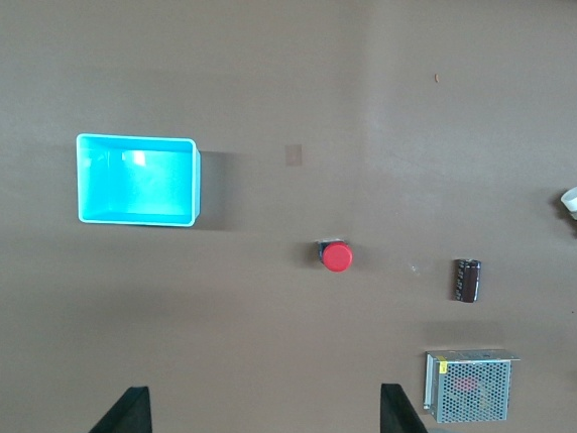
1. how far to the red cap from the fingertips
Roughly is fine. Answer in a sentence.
The gap is 35cm.
